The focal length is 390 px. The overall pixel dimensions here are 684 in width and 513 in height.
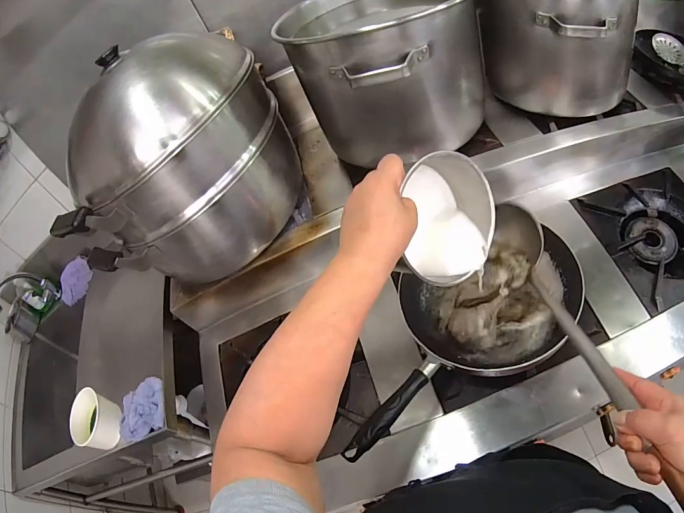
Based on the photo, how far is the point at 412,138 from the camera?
726mm

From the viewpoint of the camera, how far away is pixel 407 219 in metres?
0.373

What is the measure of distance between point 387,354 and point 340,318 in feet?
1.156

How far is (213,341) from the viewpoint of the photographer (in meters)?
0.817

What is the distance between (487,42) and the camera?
0.688m

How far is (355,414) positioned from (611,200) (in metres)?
0.670

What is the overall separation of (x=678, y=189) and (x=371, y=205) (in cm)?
75.4

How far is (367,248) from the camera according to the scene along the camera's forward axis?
35.2cm

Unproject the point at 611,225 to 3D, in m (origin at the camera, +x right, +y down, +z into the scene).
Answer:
(0.521, -0.080, 0.639)

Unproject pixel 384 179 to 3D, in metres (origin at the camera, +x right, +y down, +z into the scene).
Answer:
(0.039, -0.074, 0.372)

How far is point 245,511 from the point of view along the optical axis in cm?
21.9

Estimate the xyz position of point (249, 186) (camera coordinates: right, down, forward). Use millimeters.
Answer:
(-164, -124, 667)

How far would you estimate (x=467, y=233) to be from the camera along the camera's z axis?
495mm

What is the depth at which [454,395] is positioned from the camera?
0.573 meters

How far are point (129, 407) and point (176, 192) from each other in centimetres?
42.0

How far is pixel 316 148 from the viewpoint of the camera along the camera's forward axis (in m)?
0.892
